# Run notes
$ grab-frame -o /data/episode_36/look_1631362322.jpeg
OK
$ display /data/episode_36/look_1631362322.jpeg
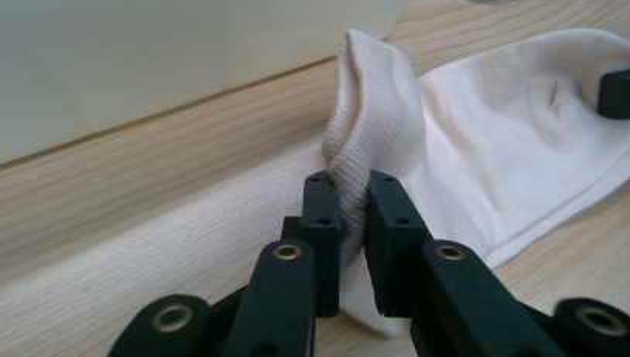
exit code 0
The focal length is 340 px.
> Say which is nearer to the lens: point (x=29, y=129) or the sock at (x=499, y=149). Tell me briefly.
point (x=29, y=129)
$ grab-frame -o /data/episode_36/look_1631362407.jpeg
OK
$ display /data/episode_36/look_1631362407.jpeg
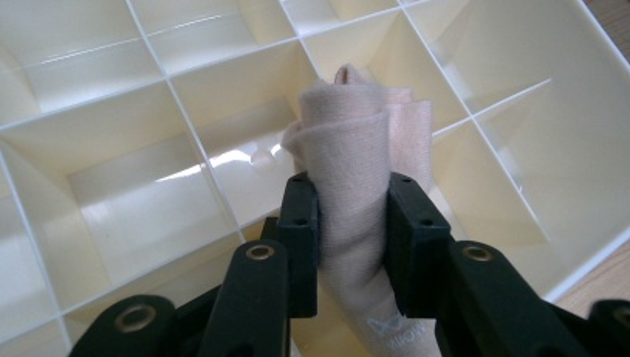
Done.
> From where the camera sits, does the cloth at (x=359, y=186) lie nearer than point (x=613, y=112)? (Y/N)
Y
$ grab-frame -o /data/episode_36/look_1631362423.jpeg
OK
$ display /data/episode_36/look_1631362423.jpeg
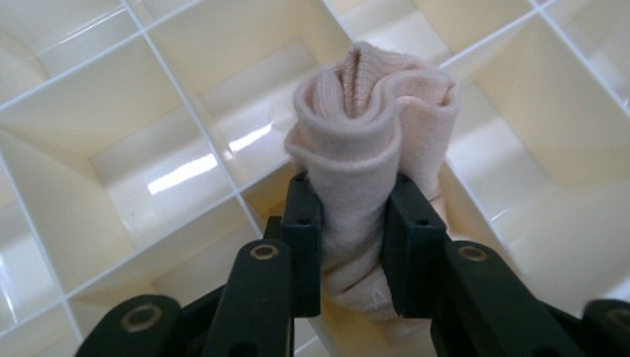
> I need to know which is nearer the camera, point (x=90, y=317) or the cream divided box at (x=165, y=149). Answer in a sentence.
It looks like point (x=90, y=317) is nearer.
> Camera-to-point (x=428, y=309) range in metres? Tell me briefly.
About 0.079 metres from the camera.
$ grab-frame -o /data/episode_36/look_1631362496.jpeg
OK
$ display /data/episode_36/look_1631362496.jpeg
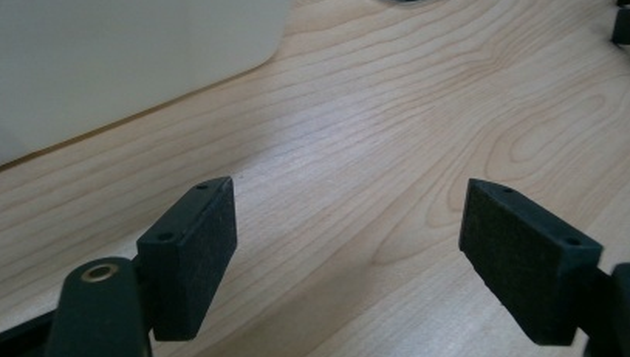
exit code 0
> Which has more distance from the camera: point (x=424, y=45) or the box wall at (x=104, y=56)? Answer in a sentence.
Point (x=424, y=45) is the more distant one.
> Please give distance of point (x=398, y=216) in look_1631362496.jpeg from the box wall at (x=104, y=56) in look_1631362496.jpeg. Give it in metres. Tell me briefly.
0.116 metres or so.
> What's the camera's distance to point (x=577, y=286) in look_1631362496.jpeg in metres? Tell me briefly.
Close to 0.064 metres.
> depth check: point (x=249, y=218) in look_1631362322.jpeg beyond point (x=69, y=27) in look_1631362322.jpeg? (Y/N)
Y
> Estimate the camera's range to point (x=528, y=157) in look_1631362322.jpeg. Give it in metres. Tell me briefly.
Close to 0.157 metres.
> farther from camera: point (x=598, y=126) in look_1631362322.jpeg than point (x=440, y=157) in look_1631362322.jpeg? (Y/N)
Y
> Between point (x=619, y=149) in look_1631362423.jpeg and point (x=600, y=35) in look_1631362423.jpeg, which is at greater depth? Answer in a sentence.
Point (x=600, y=35) in look_1631362423.jpeg is farther.
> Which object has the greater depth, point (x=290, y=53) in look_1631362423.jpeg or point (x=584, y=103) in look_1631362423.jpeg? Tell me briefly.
Point (x=290, y=53) in look_1631362423.jpeg, I'd say.
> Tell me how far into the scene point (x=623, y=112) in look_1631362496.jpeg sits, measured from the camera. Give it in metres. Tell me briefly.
Somewhere near 0.212 metres.
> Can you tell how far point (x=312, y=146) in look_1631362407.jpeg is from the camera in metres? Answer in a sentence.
Point (x=312, y=146) in look_1631362407.jpeg sits about 0.089 metres away.
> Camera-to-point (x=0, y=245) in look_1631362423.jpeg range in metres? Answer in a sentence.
The camera is 0.144 metres from point (x=0, y=245) in look_1631362423.jpeg.
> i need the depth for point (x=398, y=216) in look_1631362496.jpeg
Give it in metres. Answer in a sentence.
It's roughly 0.140 metres from the lens.
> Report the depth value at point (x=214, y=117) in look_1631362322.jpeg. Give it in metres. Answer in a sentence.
That's 0.151 metres.
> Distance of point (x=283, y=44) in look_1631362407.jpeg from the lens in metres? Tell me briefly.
Maybe 0.142 metres.
